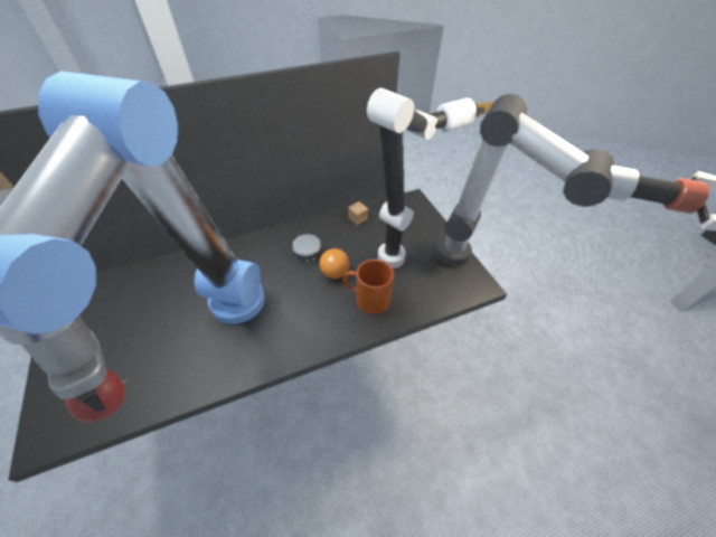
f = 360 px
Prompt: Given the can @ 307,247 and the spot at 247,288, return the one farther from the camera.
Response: the can @ 307,247

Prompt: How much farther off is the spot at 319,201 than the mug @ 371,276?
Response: ~0.523 metres

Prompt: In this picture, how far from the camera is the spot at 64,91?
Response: ~0.442 metres

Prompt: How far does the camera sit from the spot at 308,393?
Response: ~1.547 metres

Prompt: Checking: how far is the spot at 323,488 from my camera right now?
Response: ~1.321 metres

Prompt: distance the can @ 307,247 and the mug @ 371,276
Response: ~0.220 metres

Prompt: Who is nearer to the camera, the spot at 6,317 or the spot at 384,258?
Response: the spot at 6,317

